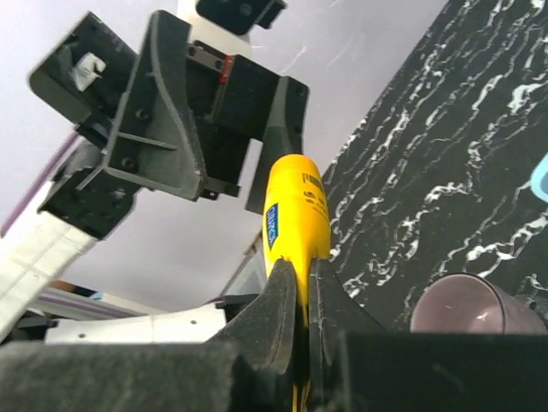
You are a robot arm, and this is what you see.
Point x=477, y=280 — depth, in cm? 33.7cm from the camera.
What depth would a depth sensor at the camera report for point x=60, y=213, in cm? That's 37.4cm.
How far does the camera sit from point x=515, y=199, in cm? Close to 43.7cm.
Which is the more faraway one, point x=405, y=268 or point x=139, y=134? The farther one is point x=405, y=268.
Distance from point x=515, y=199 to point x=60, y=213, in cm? 43.3cm
